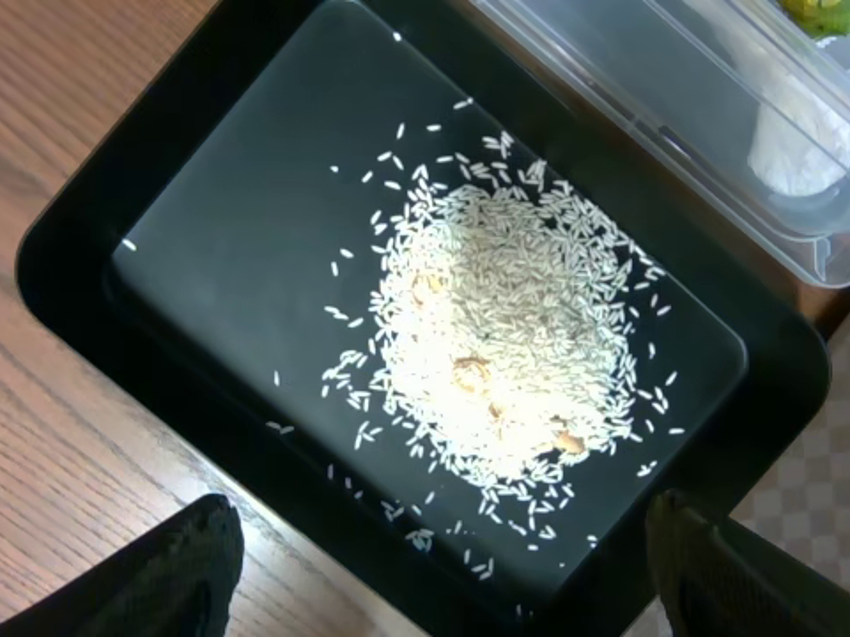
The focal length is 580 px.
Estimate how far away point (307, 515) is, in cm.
22.7
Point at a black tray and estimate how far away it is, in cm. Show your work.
Location: (190, 312)
Edges: (272, 506), (583, 123)
Span in the image = sqrt((583 - 272)**2 + (506 - 123)**2) = 493 px
Physical span ~ 19.2 cm
Distance from the camera = focal length * physical span / span in the image = 580 * 19.2 / 493 = 22.6 cm
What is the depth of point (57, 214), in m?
0.208
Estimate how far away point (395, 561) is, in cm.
24.6
